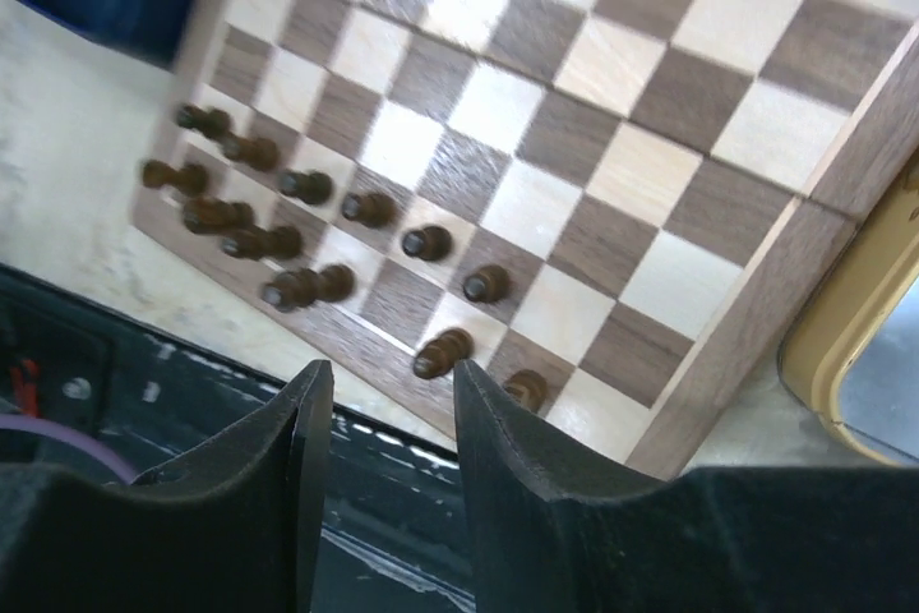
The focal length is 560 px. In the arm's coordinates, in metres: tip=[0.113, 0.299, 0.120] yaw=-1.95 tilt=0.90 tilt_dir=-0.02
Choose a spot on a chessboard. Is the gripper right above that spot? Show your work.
Chessboard: pixel (608, 139)
Going straight down, the gripper lands at: (479, 338)
Error right in the picture ≈ 0.049 m
Error up in the picture ≈ 0.075 m
Picture right, in the arm's axes = (cos(yaw), sin(yaw)) = (cos(-1.95), sin(-1.95)) = (-0.370, -0.929)
Picture up, in the arm's axes = (-sin(yaw), cos(yaw)) = (0.929, -0.370)
Move = error right × picture right + error up × picture up = 0.049 × (-0.370, -0.929) + 0.075 × (0.929, -0.370) = (0.052, -0.073) m
Goal = tip + move = (0.113, 0.299) + (0.052, -0.073) = (0.165, 0.226) m
Length of the move = √(0.052² + (-0.073)²) = 0.090 m
Lined up (within 0.02 m)? 0.090 ≥ 0.02, so no
